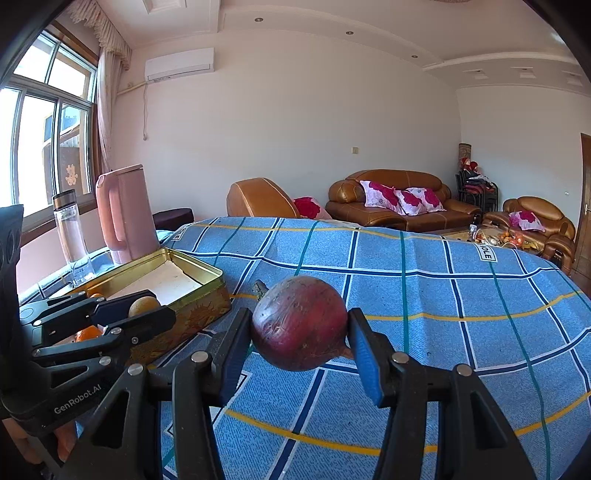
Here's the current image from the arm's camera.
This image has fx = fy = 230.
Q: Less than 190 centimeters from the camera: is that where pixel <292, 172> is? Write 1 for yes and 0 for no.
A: 0
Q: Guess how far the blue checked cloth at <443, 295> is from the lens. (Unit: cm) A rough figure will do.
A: 25 centimeters.
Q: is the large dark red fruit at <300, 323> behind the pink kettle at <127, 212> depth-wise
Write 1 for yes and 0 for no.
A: 0
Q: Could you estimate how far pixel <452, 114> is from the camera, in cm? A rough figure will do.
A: 284 centimeters.
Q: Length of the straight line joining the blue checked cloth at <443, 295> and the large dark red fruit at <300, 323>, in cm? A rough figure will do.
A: 25 centimeters.
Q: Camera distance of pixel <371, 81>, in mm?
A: 2317 millimeters.
